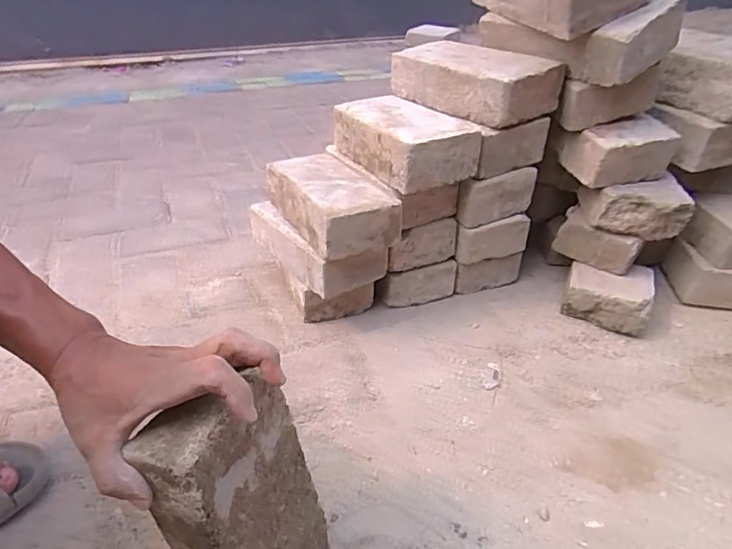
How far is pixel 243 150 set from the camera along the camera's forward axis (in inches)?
47.41

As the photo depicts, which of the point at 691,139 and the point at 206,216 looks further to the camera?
the point at 206,216

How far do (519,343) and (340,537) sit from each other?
359 millimetres

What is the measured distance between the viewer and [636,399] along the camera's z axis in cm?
60.4

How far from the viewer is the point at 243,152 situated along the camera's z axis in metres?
1.196

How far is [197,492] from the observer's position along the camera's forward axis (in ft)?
0.882

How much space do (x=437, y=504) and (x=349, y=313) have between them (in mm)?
292

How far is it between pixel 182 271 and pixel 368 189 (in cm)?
37.2

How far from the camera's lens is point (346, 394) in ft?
1.923

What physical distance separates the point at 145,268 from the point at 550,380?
644 millimetres

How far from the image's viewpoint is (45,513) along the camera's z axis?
17.15 inches

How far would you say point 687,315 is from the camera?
73.4cm

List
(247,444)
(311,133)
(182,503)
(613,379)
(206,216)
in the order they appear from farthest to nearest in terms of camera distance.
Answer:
(311,133)
(206,216)
(613,379)
(247,444)
(182,503)

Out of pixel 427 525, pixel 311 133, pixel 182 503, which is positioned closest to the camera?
pixel 182 503

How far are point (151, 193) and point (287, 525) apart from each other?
34.79 inches

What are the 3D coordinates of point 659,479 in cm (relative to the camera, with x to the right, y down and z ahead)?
(29.2, 20.8, 51.1)

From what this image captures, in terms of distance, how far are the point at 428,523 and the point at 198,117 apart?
1384mm

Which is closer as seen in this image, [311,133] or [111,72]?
[311,133]

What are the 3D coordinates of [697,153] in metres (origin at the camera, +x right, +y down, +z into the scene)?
(0.413, -0.149, 0.670)

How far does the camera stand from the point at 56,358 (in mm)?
293

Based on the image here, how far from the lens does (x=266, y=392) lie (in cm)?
33.1

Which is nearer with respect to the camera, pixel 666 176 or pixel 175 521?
pixel 175 521

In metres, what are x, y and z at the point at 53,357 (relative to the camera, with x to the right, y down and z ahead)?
(-0.205, 0.054, 0.293)
